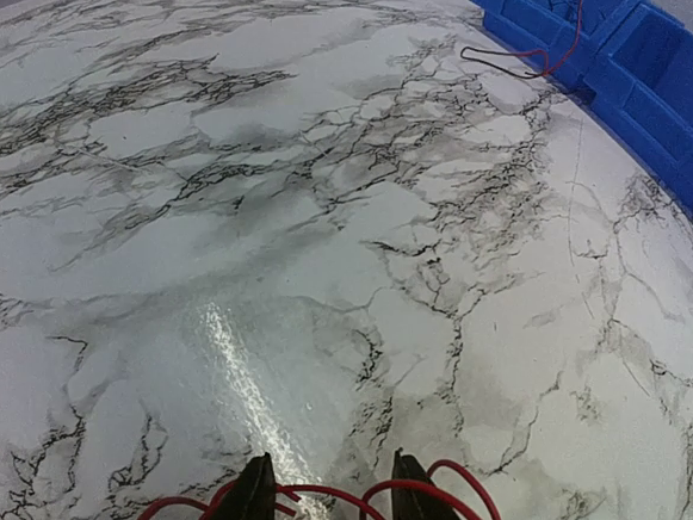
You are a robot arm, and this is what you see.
Prompt: Along the tool's pointing axis, how far past the tip is the blue bin at x=636, y=107?
Response: ~214 millimetres

Prompt: Should the hand be moved left or right to match up with the blue bin at x=636, y=107?
Response: Right

Prompt: Determine the vertical component, in the gripper camera image, of the blue bin at x=636, y=107's offset from the gripper's pointing line.
Response: 102 millimetres up

